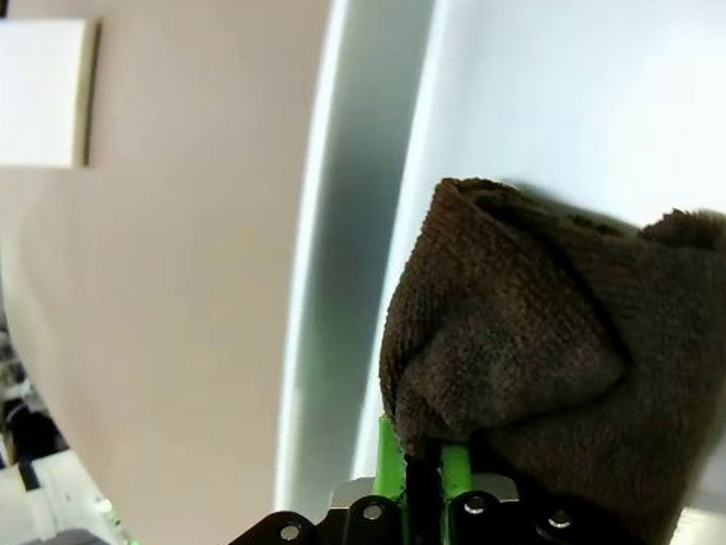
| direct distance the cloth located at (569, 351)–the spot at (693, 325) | 0.03 metres |
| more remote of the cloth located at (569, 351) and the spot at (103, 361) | the spot at (103, 361) |
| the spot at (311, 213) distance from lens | 0.16 metres |
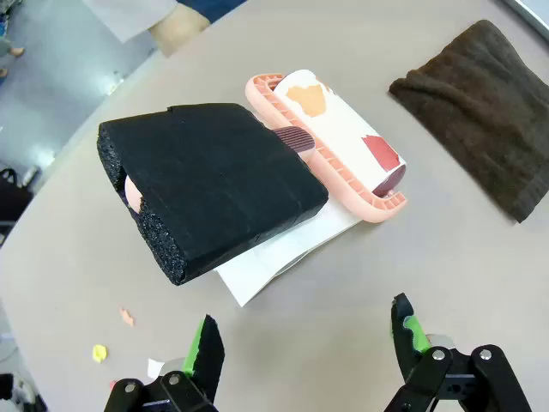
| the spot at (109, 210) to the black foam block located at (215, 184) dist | 0.22 metres |
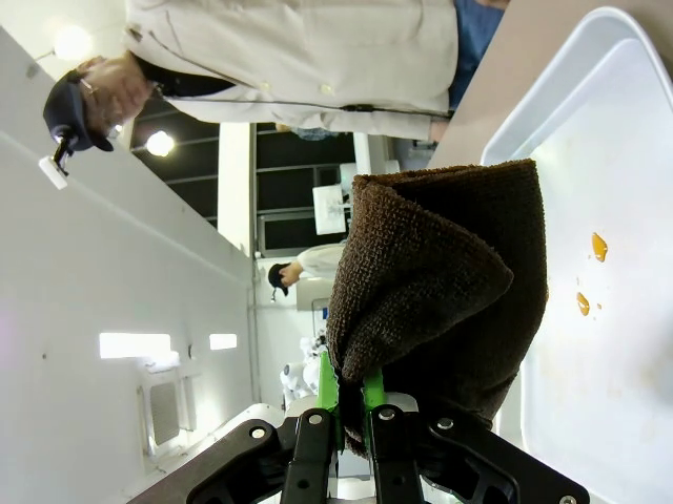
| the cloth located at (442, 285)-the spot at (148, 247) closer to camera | the cloth located at (442, 285) |
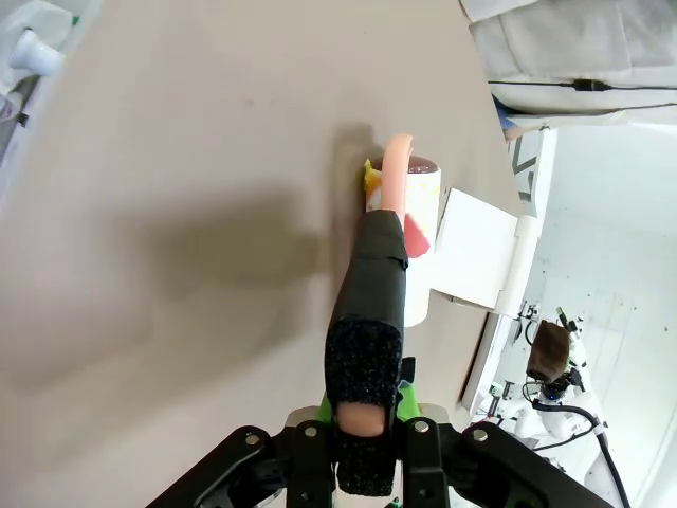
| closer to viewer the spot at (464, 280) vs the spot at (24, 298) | the spot at (24, 298) |
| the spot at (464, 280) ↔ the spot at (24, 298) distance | 0.36 metres |
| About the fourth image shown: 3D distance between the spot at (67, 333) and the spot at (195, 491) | 0.07 metres |
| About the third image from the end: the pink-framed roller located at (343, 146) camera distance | 0.19 metres |
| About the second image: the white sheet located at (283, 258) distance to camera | 0.18 metres |
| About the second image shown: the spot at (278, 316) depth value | 0.24 metres |
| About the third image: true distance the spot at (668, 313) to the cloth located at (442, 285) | 0.19 metres |
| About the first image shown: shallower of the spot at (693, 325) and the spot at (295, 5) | the spot at (693, 325) |
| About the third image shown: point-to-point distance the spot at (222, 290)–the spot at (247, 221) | 1.39 metres |
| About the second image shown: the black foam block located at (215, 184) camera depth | 0.12 metres |
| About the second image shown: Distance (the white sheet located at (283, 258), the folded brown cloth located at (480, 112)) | 0.21 metres |
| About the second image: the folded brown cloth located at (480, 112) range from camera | 0.22 metres |
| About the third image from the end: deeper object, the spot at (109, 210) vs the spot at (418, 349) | the spot at (109, 210) |
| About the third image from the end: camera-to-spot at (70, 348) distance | 0.27 metres |
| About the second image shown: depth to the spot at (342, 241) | 0.24 metres |
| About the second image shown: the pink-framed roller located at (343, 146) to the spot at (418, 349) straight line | 0.13 metres |
